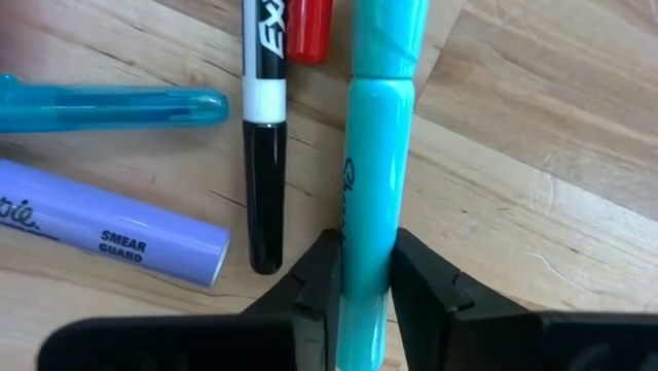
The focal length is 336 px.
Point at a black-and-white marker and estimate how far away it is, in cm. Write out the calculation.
Pixel: (263, 155)
Edges: (244, 137), (286, 137)
Size in the image = 286 - 244 = 42 px
Physical size ≈ 1.0 cm
Depth = focal length × physical size / size in the image = 336 × 1.0 / 42 = 8.0 cm
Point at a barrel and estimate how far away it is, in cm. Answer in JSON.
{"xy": [367, 223], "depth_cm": 8.5}
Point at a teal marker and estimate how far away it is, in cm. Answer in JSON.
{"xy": [375, 134], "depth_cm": 7.8}
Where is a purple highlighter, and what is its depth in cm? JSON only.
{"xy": [103, 232], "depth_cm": 7.7}
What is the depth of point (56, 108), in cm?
7.6
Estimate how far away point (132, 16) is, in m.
0.074
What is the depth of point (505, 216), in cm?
10.0
